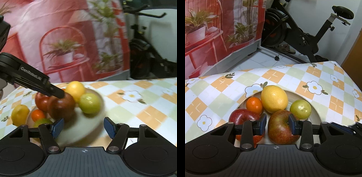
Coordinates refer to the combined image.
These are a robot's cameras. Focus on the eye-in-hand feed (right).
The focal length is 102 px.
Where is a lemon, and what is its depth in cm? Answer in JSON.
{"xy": [273, 98], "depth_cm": 19.9}
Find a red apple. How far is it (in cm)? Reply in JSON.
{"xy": [242, 118], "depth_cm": 15.3}
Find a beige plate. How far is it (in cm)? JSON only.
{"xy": [316, 115], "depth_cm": 22.0}
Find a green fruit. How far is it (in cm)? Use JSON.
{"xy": [300, 109], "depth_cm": 20.5}
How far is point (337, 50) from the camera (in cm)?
103.4
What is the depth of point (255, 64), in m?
1.074
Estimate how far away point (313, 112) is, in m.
0.226
